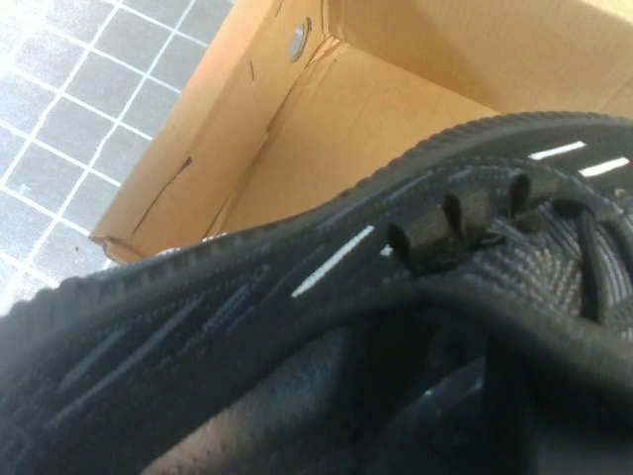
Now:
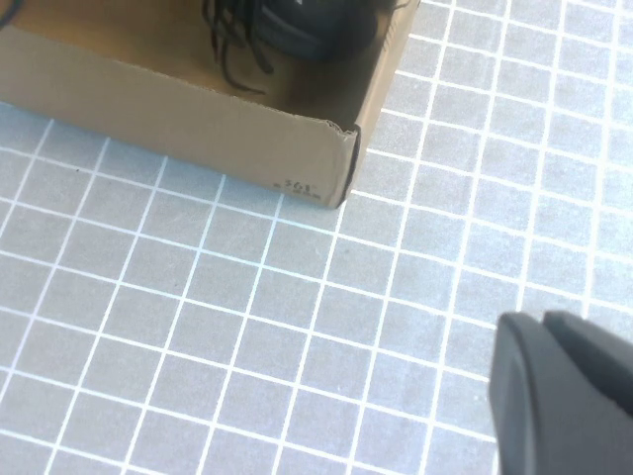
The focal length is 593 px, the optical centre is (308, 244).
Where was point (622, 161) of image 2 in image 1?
out of view
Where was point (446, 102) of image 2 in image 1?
out of view
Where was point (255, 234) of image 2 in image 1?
out of view
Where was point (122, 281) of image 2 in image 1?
out of view
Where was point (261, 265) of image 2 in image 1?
out of view
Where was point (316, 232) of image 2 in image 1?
out of view
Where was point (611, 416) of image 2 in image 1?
on the gripper
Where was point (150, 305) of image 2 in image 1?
out of view
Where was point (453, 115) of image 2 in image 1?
out of view
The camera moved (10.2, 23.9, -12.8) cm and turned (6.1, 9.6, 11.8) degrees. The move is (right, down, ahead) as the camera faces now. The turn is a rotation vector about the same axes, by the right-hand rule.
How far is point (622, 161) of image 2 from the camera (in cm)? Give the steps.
Same point in image 1: out of view, so can't triangulate
Estimated depth ≈ 48.9 cm
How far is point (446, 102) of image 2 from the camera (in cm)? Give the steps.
Same point in image 1: out of view, so can't triangulate
Estimated depth ≈ 50.1 cm
